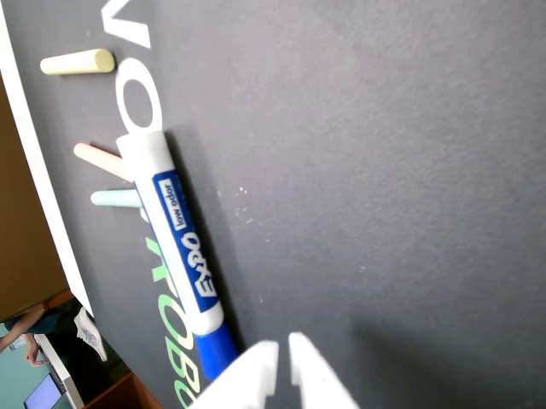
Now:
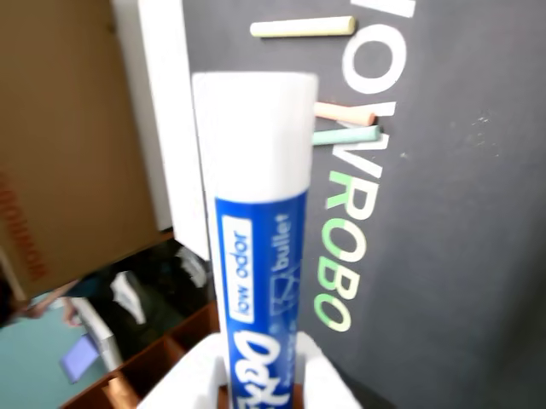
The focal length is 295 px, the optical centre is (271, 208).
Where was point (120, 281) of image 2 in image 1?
[82, 316]
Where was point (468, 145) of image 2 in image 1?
[240, 222]
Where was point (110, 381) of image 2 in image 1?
out of view
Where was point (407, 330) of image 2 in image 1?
out of view
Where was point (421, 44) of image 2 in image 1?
[168, 85]
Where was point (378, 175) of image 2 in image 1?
hidden
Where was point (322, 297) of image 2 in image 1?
[179, 384]
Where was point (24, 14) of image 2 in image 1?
out of view
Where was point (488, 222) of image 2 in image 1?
[282, 328]
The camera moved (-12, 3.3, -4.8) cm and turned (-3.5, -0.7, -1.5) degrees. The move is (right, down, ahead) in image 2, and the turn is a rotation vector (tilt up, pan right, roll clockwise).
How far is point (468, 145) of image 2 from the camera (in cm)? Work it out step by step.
In image 1: (240, 222)
Lens distortion: small
Without the rotation = (240, 222) rotated by (3.5, 0.7, 1.5) degrees = (244, 203)
Shift in x = 244 - 468 = -224 px
Pixels from centre = 244 - 271 = -27 px
Depth = (focal length · move right - pixels from centre · move ahead) / shift = (295 · (-12) - (-27) · (-4.8)) / (-224) = (-3540 - 129.6) / (-224) = -3669.6 / (-224) = 16.4 cm
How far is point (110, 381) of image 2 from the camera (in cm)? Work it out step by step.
In image 1: out of view, so can't triangulate
Depth by eye ≈ 131.2 cm
